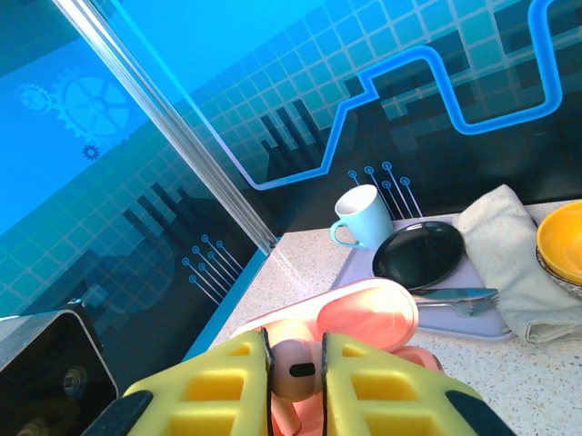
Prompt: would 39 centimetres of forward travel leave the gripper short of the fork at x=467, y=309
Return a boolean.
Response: false

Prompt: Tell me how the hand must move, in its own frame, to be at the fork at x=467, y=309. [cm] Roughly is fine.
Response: right: 23 centimetres, down: 24 centimetres, forward: 30 centimetres

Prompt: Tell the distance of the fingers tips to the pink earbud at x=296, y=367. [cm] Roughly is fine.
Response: 1 centimetre

